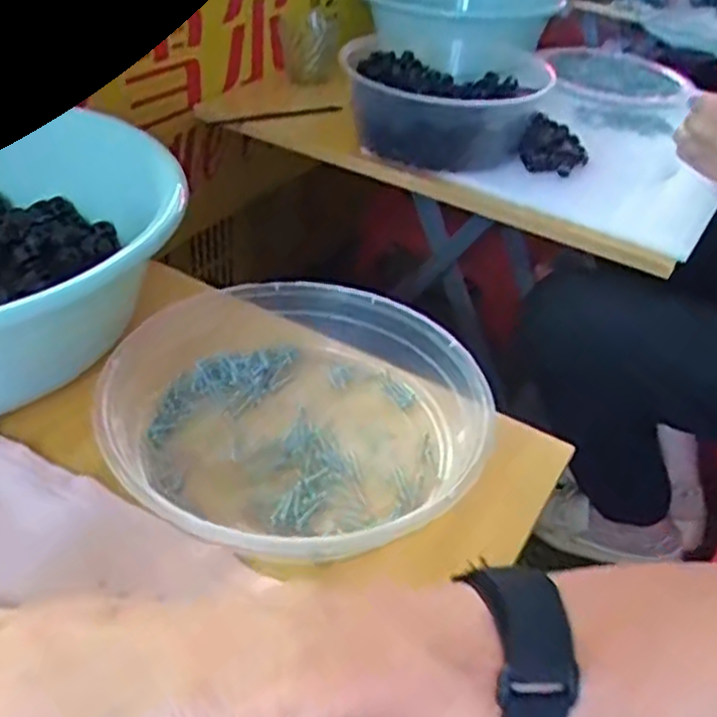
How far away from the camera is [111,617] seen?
0.244 m

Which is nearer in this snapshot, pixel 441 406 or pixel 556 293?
pixel 441 406

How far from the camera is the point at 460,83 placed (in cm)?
89.6

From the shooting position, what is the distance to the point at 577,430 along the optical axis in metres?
1.031

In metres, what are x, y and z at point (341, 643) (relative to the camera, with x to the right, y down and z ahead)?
(-0.005, 0.092, 0.239)

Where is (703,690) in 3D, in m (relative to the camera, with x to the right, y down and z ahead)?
(0.127, 0.122, 0.274)

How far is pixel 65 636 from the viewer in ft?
0.772

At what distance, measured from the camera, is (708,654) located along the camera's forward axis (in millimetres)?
277

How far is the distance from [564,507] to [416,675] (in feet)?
2.732

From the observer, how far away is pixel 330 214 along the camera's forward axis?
4.064ft

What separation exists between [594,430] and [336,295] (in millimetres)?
649

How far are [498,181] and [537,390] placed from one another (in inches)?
13.22

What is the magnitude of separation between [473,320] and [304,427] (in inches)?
26.25

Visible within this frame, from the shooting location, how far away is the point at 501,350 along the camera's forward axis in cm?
107.0

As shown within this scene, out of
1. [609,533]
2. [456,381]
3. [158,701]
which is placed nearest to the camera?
[158,701]

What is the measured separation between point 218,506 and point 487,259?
71.5cm

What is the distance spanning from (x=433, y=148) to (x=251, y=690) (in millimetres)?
667

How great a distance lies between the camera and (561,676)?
246 millimetres

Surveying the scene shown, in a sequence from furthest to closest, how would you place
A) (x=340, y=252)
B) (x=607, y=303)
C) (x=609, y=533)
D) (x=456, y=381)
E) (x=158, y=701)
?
(x=340, y=252) > (x=609, y=533) > (x=607, y=303) > (x=456, y=381) > (x=158, y=701)

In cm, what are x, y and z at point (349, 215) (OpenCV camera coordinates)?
(-1.5, -23.7, 123.6)

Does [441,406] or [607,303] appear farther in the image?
[607,303]

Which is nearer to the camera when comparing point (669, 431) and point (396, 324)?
point (396, 324)

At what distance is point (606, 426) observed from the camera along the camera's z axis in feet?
3.252
